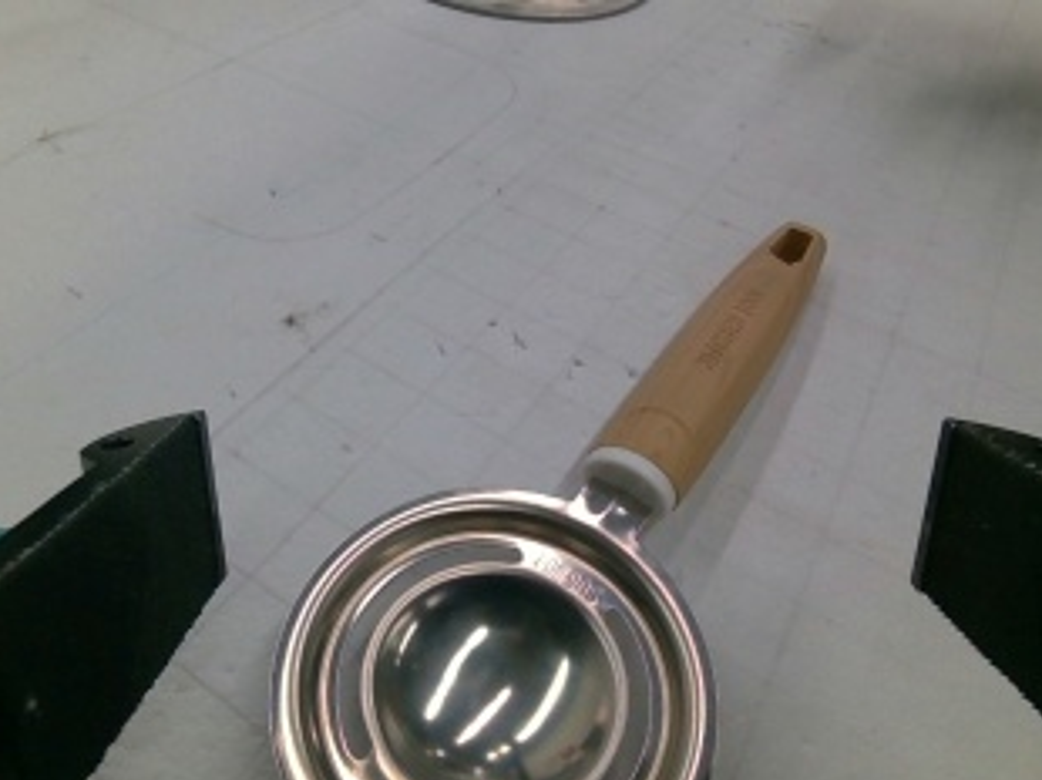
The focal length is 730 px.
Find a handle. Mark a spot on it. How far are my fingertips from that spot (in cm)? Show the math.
Where the fingertips would meet: at (556, 452), depth ≈ 11.4 cm
Handle: at (660, 438), depth ≈ 14.9 cm
Ahead = object depth - fingertip depth = 14.9 - 11.4 = 3.5 cm
Right of the fingertips ≈ 2.4 cm
Down from the fingertips ≈ 0.0 cm
Distance = √(ahead² + right² + down²) = √(3.5² + 2.4² + 0.0²) = 4.2 cm
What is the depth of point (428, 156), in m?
0.245
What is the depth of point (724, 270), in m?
0.221
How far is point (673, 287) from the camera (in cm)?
21.3
